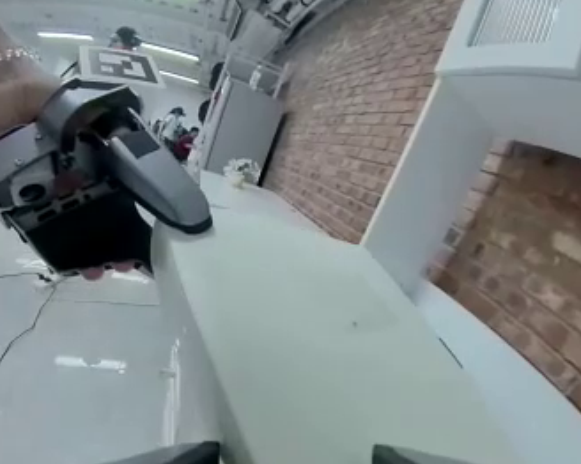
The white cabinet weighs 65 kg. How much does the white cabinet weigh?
The white cabinet weighs 65 kg.

what is distance of pixel (280, 123) to the camera
[mm]
approximately 2655 mm

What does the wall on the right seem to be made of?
The wall seems to be made of brick.

Is pixel (227, 170) nearer to the point the photo was taken from than pixel (243, 275)? Reply YES or NO.
NO

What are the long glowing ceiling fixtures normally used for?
lighting the room

What distance separates the board near (305, 342) from the camera? [mm]
approximately 110 mm

Can you estimate how far the board near (305, 342) is from pixel (463, 92)? [mm]
approximately 662 mm

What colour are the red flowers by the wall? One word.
White

